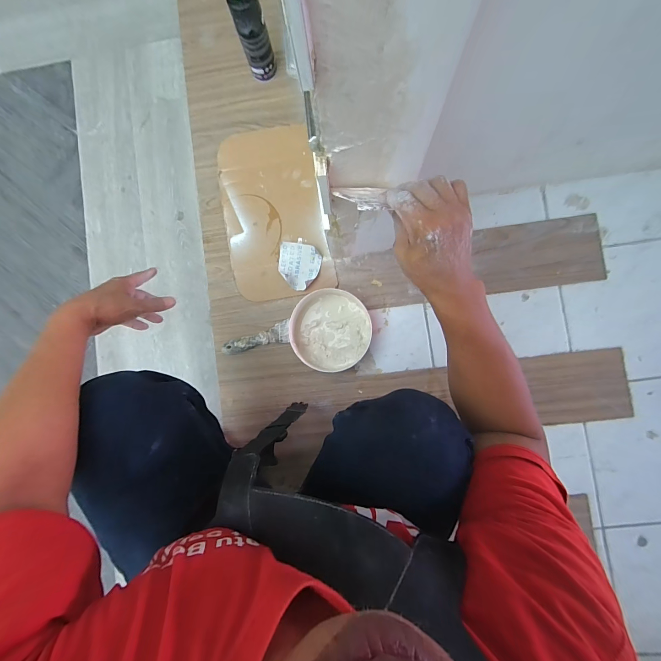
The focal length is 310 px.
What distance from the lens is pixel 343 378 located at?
0.713m

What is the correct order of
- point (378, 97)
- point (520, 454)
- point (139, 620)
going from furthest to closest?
1. point (520, 454)
2. point (378, 97)
3. point (139, 620)

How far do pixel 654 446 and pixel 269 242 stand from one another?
37.59 inches

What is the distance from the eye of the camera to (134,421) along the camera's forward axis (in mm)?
364

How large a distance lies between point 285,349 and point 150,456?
1.267 ft

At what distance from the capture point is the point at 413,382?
27.39 inches

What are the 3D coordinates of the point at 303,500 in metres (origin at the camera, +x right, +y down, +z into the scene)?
(-0.025, 0.157, 0.282)

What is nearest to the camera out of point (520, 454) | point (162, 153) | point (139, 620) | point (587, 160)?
point (139, 620)

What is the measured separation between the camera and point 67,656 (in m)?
0.167

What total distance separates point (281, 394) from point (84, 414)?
41.4 centimetres

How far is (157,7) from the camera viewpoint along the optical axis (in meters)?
0.768

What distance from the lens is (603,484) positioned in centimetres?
65.4

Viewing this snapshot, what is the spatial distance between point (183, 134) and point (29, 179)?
1.368 feet

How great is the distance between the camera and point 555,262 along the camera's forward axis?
26.54 inches

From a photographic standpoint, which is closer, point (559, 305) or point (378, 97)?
point (378, 97)

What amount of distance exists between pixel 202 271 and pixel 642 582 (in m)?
1.173

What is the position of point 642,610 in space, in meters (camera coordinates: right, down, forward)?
(0.652, 0.586, 0.639)

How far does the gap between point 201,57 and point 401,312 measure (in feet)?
2.667

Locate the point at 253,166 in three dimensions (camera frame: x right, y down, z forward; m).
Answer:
(-0.185, -0.395, 0.736)

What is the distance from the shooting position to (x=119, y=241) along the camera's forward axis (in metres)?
0.760

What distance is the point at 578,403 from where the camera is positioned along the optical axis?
671mm

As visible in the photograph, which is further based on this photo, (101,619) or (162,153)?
(162,153)
